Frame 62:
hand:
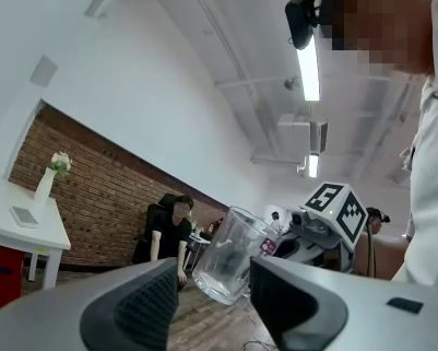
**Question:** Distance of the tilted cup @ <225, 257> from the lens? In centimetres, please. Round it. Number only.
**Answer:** 17

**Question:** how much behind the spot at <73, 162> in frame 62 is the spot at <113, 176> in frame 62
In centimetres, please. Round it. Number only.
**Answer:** 34

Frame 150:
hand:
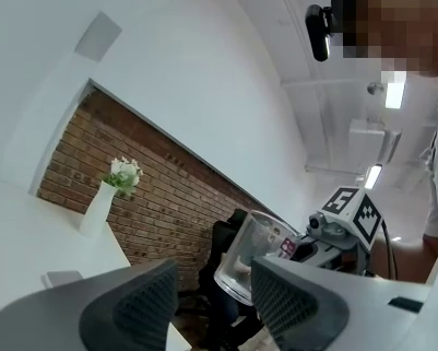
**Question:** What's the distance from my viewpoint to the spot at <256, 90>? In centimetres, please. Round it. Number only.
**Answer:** 169

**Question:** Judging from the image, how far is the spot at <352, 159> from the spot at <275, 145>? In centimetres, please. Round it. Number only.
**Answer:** 160

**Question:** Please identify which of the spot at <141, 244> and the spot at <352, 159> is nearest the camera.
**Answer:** spot at <141, 244>

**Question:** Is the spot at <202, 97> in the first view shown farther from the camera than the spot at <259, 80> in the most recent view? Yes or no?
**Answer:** Yes

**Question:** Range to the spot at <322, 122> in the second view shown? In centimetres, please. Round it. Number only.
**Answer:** 252

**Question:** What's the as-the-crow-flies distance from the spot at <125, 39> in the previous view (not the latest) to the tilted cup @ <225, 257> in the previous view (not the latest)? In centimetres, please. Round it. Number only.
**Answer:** 198

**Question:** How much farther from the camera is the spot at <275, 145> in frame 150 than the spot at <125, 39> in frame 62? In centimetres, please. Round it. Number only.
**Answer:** 95

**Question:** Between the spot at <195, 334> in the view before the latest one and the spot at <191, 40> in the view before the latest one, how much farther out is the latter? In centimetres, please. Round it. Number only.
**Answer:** 81

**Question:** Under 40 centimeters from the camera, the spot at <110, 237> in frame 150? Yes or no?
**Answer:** No

